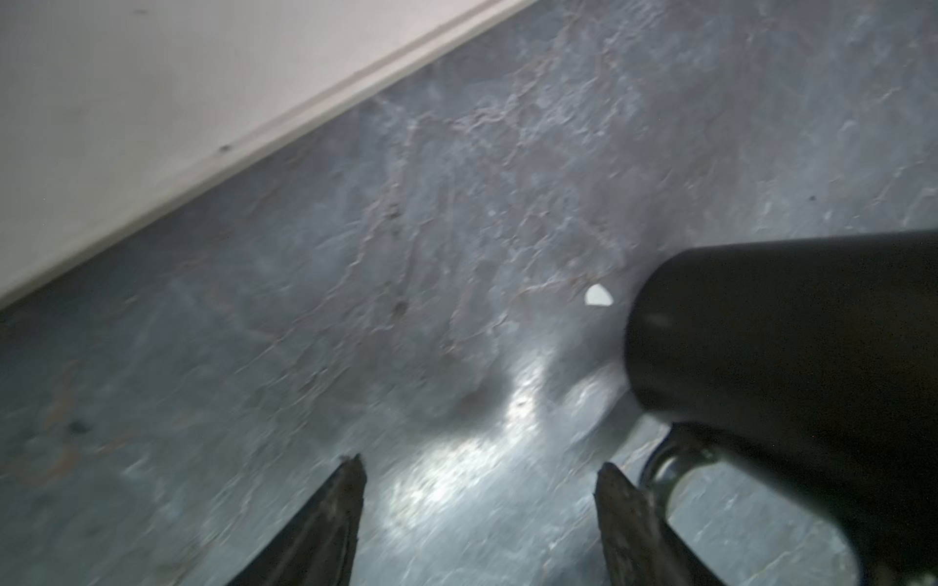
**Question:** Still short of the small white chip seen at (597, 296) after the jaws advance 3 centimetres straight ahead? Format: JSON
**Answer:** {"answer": true}

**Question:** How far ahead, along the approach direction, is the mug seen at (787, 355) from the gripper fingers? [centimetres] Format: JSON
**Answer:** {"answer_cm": 0.7}

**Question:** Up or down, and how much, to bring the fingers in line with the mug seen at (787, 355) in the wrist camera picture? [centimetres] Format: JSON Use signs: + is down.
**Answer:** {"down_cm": -3.5}

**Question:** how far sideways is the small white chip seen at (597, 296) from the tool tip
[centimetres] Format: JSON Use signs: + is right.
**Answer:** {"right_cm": 5.2}

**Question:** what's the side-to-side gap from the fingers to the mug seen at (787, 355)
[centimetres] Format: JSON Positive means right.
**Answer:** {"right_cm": 8.2}

